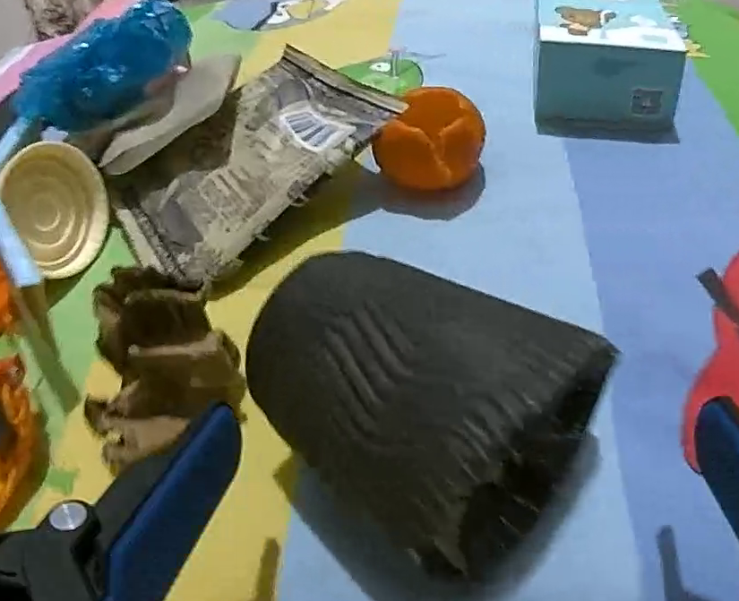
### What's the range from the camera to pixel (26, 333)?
21.6 cm

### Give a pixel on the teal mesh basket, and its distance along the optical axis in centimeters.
Not in frame

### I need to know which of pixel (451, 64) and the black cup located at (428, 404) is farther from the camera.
Pixel (451, 64)

